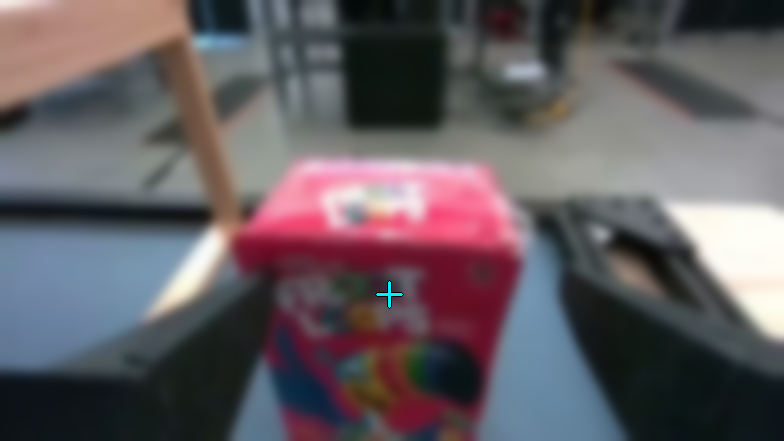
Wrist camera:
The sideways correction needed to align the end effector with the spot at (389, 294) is 0.01m to the left.
